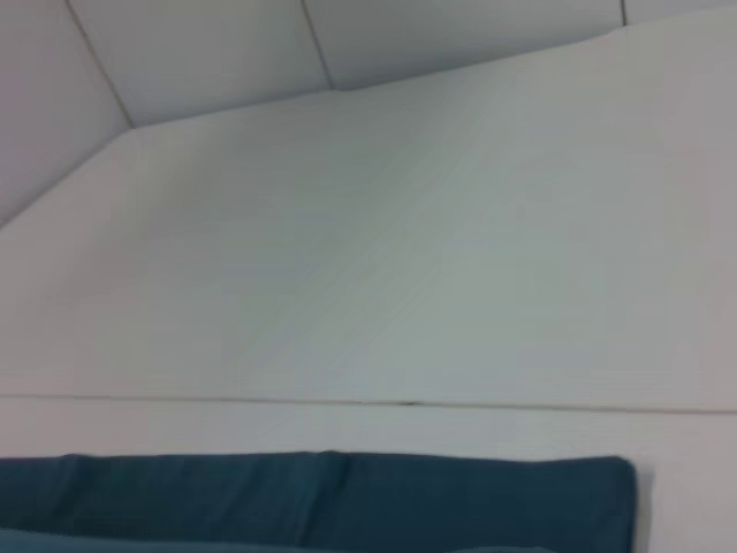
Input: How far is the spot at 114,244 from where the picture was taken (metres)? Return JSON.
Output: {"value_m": 0.763}
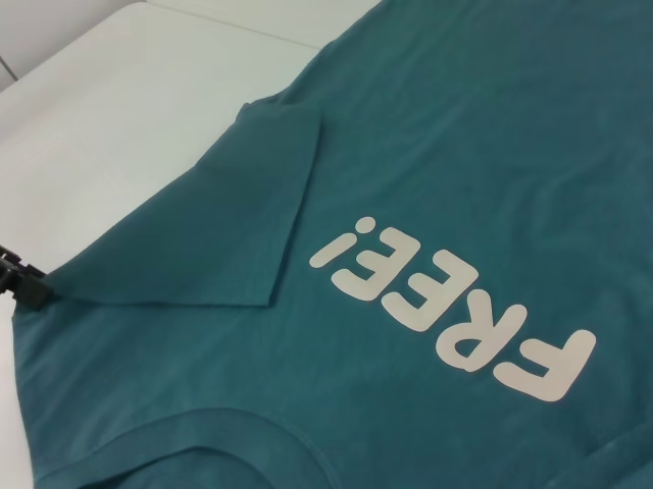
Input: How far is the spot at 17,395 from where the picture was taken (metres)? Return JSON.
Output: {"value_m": 0.377}
